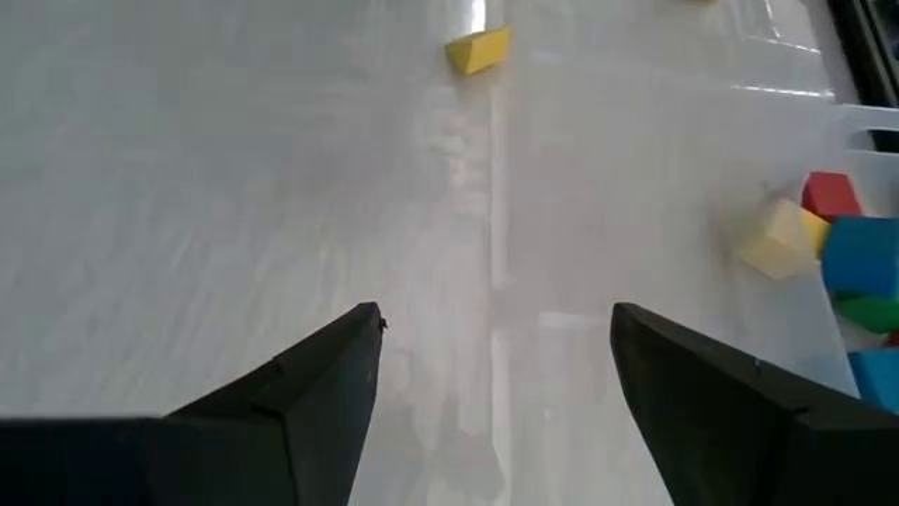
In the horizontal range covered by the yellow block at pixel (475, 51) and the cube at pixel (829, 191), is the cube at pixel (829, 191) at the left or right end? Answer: right
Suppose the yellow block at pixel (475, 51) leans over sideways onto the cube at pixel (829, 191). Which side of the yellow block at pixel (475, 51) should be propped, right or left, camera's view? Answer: right
